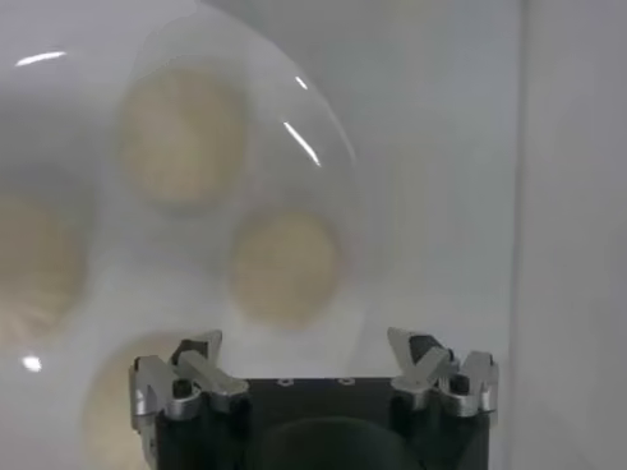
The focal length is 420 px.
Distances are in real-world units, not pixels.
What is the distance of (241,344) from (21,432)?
0.464 feet

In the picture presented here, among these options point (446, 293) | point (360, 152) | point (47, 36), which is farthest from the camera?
point (446, 293)

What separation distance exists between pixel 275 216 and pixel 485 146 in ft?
0.777

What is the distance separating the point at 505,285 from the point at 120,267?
1.181 feet

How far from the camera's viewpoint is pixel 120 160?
259 mm

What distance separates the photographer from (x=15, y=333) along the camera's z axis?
234mm

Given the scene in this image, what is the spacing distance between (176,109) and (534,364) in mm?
405

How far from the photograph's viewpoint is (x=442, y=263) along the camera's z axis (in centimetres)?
39.4

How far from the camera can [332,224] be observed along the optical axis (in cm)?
33.2

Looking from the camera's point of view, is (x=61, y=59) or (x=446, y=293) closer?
(x=61, y=59)

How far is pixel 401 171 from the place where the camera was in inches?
14.63

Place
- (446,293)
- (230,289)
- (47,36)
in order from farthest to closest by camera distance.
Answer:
(446,293) > (230,289) > (47,36)

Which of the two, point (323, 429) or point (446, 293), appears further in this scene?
point (446, 293)

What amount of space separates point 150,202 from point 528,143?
37.3 centimetres

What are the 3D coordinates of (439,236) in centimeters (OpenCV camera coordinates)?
(11.5, 0.2, 39.3)

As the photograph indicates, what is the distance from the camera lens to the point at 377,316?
1.168 feet

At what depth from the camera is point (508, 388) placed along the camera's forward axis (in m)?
0.444

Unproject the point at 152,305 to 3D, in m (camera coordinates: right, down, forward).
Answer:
(-0.105, 0.046, 0.270)

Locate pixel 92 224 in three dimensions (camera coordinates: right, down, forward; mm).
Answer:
(-136, -7, 252)

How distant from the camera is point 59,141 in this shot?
243 millimetres

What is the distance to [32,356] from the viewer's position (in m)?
0.238

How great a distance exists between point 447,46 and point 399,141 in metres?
0.107
